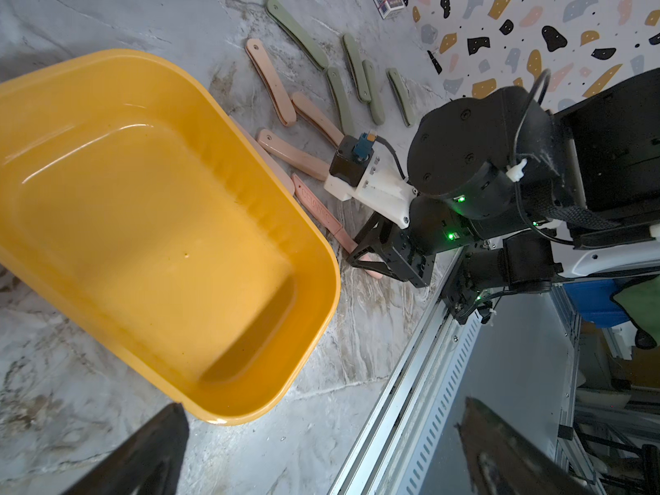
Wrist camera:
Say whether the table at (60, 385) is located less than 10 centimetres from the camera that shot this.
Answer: Nope
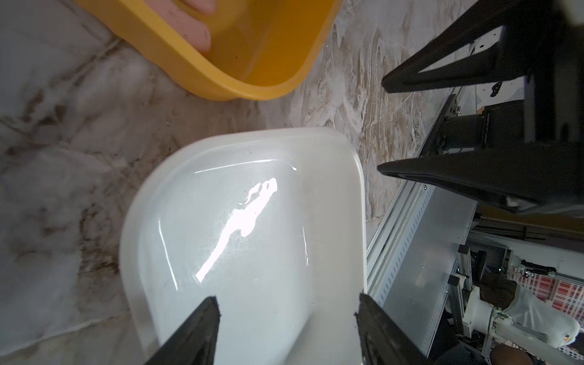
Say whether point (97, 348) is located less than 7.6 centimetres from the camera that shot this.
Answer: Nope
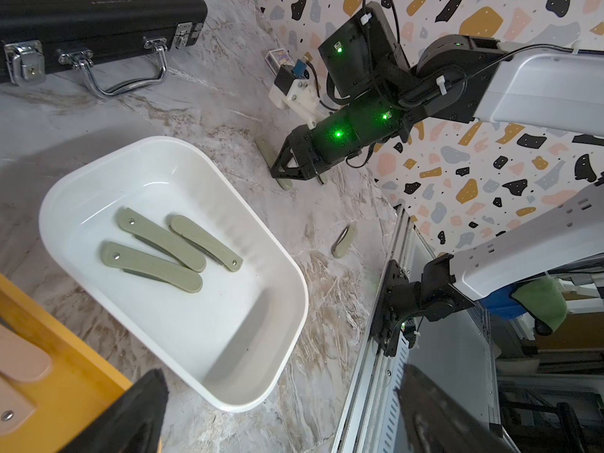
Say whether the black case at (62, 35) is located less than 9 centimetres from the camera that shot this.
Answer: Nope
